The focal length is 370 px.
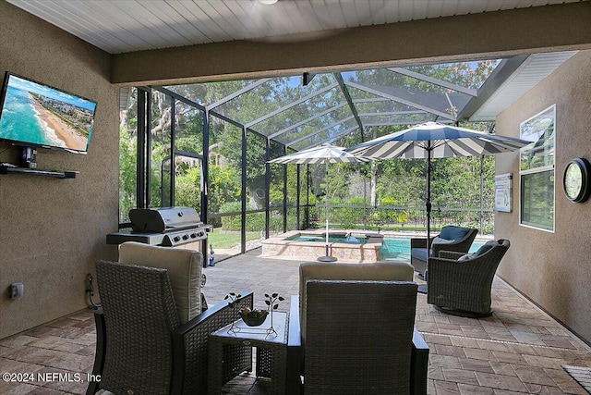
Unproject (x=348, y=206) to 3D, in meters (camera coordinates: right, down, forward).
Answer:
(1.75, 0.30, 12.21)

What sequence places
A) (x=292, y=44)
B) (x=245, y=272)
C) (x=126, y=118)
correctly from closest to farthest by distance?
1. (x=292, y=44)
2. (x=126, y=118)
3. (x=245, y=272)

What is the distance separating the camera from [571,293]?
3.72 meters

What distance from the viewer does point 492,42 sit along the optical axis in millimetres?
3326

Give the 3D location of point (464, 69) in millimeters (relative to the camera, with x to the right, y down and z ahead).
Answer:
(2409, -1822, 5305)

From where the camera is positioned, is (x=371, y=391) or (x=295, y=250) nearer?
(x=371, y=391)

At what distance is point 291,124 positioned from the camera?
8789mm

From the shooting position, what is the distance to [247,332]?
2.19m

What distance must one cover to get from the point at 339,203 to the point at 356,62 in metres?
8.84

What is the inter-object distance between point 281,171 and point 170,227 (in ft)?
19.8

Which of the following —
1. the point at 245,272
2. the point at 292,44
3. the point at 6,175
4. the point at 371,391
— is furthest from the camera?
the point at 245,272

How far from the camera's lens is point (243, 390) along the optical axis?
2465 millimetres

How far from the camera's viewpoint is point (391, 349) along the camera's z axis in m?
1.85

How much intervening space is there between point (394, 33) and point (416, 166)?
29.8ft

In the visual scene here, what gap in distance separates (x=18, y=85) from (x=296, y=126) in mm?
6341

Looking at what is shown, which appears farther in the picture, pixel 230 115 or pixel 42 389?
pixel 230 115

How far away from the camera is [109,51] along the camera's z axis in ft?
14.5

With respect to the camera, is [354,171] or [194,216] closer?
[194,216]

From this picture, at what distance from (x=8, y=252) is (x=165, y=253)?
2.07 meters

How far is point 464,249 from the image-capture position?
5.58 meters

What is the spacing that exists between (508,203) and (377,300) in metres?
4.97

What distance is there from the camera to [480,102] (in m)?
5.68

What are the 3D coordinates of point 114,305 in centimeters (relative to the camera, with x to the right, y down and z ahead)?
(-107, 64, 220)
